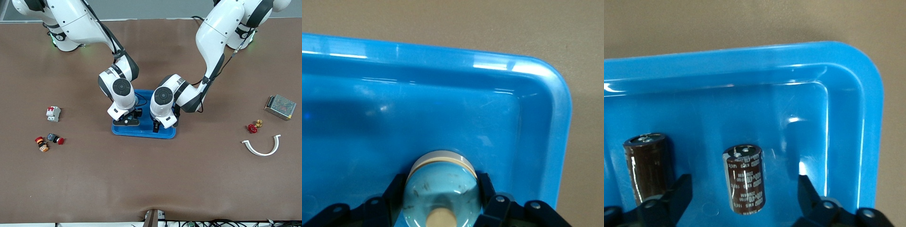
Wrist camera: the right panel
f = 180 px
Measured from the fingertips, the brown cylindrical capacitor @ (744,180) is 0.037 meters away.
